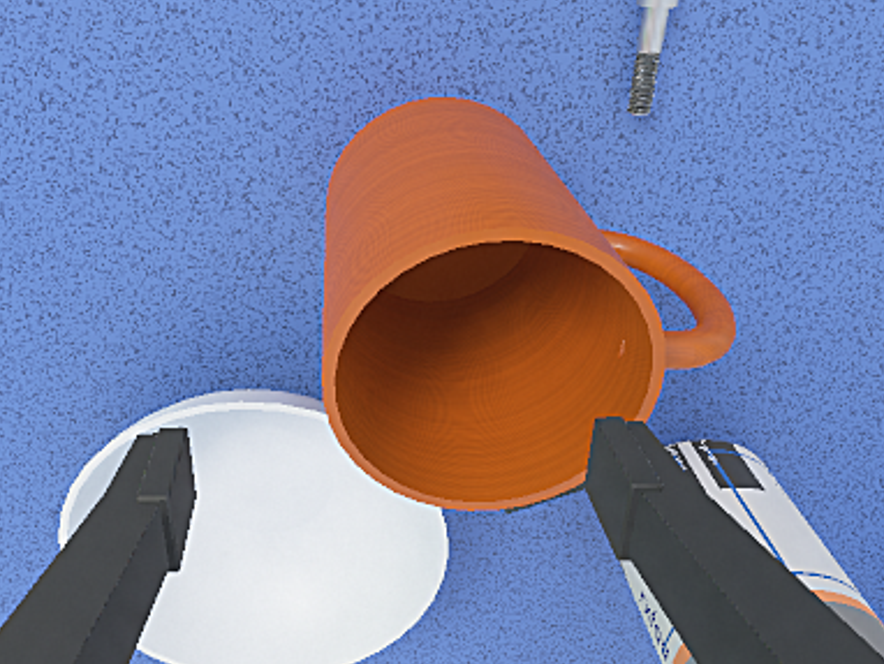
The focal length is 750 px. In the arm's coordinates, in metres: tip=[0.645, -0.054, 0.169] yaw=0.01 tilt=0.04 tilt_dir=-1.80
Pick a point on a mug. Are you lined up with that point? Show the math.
Mug: at (487, 322)
Where the gripper would land: (364, 191)
Error right in the picture ≈ 0.043 m
Error up in the picture ≈ -0.041 m
Picture right, in the arm's axes = (cos(yaw), sin(yaw)) = (cos(0.01), sin(0.01)) = (1.000, 0.010)
Picture up, in the arm's axes = (-sin(yaw), cos(yaw)) = (-0.010, 1.000)
Move = error right * picture right + error up * picture up = 0.043 * (1.000, 0.010) + (-0.041) * (-0.010, 1.000) = (0.043, -0.041) m
New position = tip + move = (0.645, -0.054) + (0.043, -0.041) = (0.688, -0.095) m
Length of the move = sqrt(0.043^2 + (-0.041)^2) = 0.059 m
Lined up (within 0.02 m)? 0.059 >= 0.02, so no
